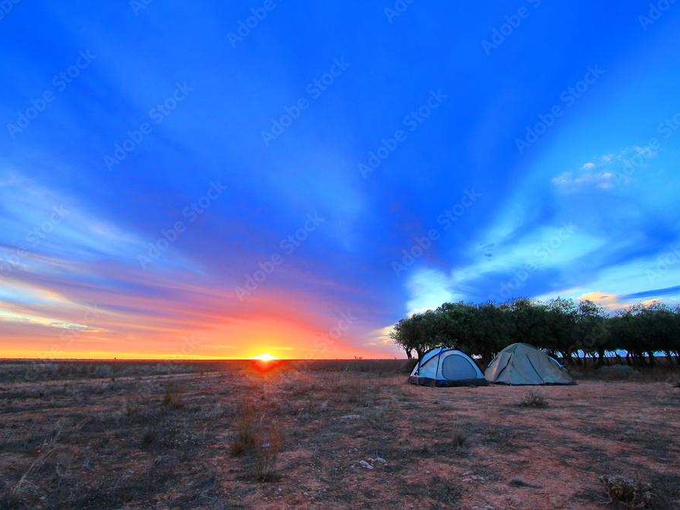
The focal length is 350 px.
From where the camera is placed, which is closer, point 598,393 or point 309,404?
point 309,404

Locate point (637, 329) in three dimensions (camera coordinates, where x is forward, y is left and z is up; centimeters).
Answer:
(3505, -3016, -766)

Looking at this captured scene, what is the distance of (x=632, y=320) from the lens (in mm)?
36591

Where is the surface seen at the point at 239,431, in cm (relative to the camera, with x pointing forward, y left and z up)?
(774, 216, -384)

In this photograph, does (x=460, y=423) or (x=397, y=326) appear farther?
(x=397, y=326)

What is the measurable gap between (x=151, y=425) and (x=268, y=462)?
4720 mm

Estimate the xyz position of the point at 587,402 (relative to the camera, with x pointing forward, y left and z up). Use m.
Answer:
(13.05, -9.29, -5.57)

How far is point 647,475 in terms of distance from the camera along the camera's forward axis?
5.37 metres

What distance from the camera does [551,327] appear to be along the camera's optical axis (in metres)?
34.1

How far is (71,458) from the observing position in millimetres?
6579

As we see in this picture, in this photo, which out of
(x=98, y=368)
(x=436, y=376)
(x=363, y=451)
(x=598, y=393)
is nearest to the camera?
(x=363, y=451)

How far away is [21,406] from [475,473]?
48.6ft

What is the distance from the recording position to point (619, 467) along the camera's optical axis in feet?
19.0

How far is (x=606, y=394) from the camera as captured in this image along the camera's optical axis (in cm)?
1561

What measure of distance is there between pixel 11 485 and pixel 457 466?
7.04m

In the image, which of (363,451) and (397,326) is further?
(397,326)

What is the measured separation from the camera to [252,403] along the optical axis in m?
13.0

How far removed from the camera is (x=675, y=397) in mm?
13755

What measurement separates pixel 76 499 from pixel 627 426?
453 inches

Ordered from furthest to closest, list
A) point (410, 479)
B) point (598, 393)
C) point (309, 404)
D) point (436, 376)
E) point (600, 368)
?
point (600, 368)
point (436, 376)
point (598, 393)
point (309, 404)
point (410, 479)

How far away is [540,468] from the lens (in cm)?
591

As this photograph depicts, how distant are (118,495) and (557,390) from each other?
19356 millimetres

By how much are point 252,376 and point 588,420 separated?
21583 mm
